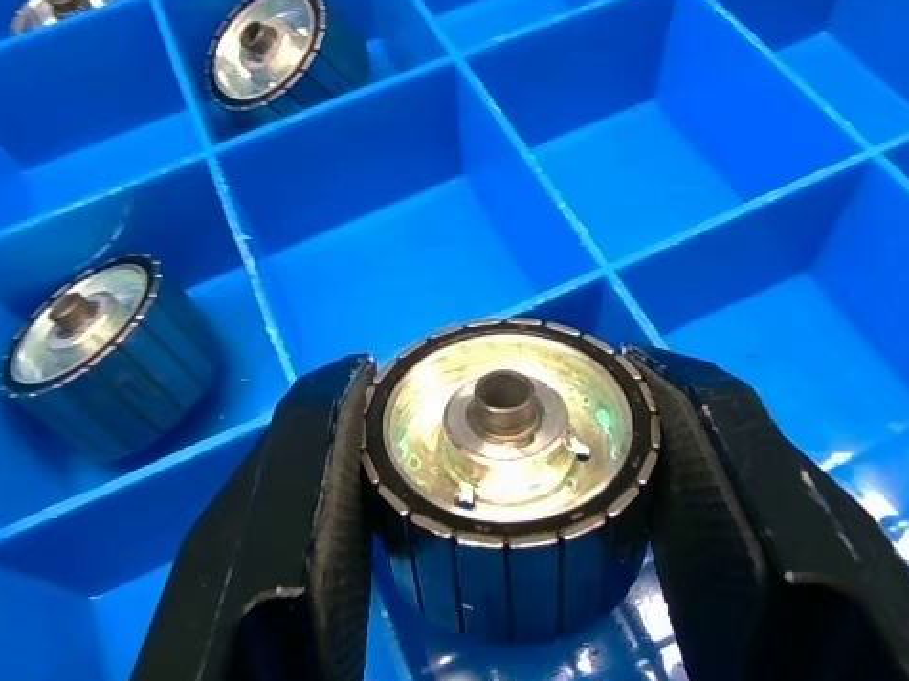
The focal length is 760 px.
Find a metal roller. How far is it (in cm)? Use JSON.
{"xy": [511, 452], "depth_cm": 9.1}
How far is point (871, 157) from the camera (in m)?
0.121
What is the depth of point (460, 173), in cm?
16.8
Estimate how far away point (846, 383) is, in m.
0.134
